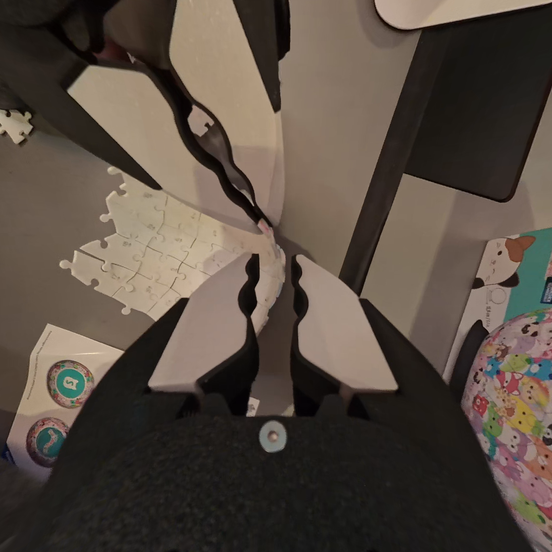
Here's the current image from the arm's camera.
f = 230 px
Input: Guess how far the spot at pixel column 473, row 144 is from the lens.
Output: 202 millimeters
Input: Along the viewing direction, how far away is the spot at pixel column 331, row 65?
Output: 208 millimeters
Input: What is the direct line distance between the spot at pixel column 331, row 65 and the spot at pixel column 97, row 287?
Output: 269 millimeters
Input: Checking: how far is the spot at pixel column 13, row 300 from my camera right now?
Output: 219 millimeters
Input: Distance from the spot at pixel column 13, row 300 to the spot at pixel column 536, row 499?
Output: 401 millimeters
